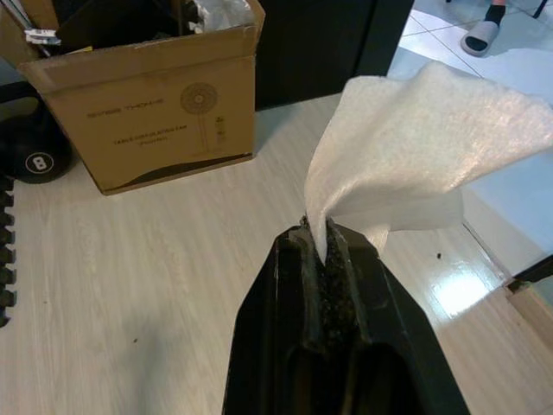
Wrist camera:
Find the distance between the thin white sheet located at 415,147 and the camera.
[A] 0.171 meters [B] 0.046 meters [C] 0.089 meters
C
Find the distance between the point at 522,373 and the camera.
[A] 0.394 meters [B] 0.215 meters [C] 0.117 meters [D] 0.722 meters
D
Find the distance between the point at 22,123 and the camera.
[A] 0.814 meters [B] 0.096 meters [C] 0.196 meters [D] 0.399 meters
A
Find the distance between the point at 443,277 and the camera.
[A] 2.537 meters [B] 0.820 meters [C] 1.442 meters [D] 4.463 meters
B
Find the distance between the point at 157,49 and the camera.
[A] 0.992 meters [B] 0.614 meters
B
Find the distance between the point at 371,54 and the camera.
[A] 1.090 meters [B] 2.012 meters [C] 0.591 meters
A
